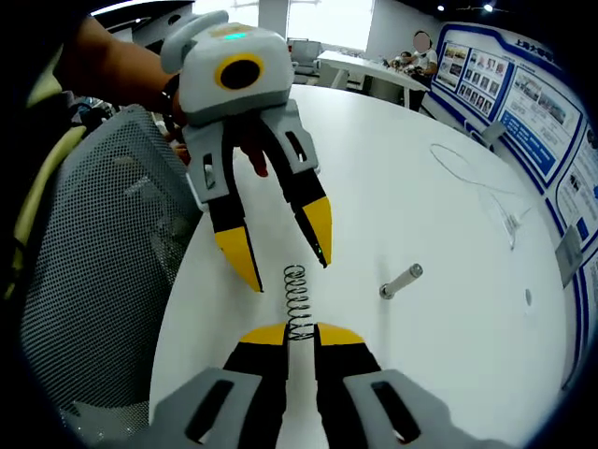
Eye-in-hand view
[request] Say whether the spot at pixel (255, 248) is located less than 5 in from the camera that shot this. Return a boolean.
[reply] False
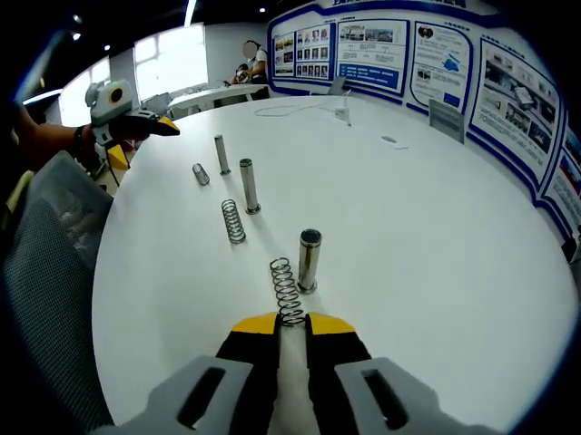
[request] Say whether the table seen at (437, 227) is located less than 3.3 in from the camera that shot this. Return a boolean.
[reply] False
